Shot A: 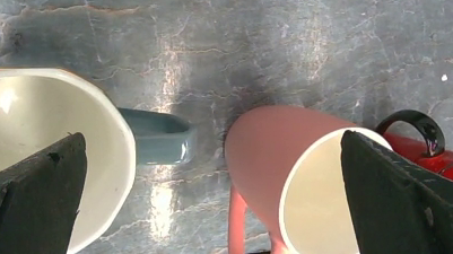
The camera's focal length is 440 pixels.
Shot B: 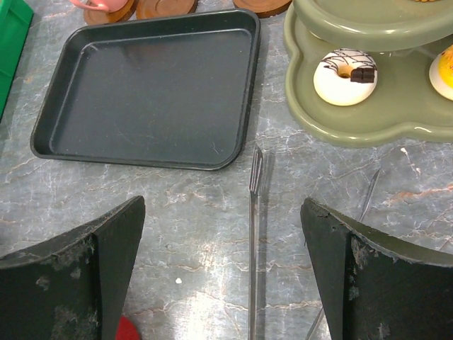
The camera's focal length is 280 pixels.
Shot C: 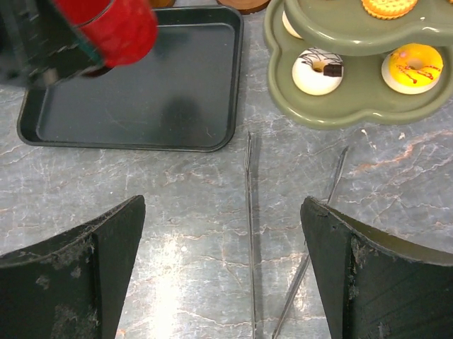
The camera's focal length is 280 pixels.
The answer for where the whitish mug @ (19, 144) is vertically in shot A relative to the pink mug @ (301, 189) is up.
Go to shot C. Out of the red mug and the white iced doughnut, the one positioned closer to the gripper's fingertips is the red mug.
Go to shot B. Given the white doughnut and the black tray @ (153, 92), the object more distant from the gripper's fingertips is the black tray.
